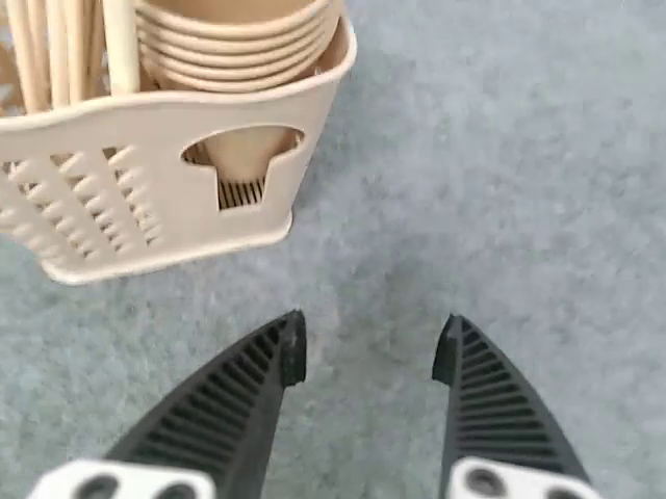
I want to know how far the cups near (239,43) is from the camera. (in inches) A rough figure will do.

6 inches

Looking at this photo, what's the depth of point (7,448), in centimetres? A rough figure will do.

23 centimetres

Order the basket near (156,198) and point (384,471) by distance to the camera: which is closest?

the basket near (156,198)

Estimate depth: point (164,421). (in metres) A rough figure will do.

0.09 metres

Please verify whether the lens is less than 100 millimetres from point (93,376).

no

